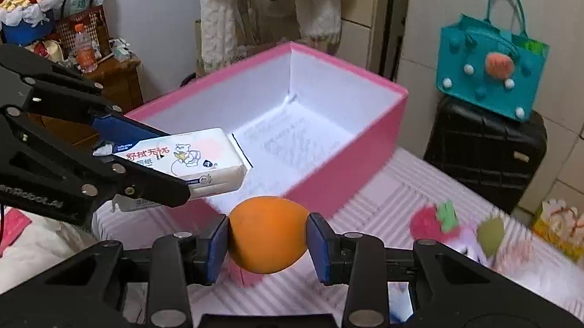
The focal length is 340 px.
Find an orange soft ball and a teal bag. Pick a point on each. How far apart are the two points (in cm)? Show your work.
Orange soft ball: pixel (267, 233), depth ≈ 14.4 cm
Teal bag: pixel (490, 67), depth ≈ 68.3 cm
Offset across the image ≈ 60.5 cm
Depth offset = 68.3 - 14.4 = 53.9 cm
Distance = √(offset across the image² + depth offset²) = √(60.5² + 53.9²) = 81.0 cm
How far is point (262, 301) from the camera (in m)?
0.300
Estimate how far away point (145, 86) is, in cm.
158.8
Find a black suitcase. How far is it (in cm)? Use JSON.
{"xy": [495, 154], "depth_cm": 76.9}
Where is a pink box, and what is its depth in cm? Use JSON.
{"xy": [315, 124], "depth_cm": 51.3}
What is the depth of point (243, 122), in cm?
50.6
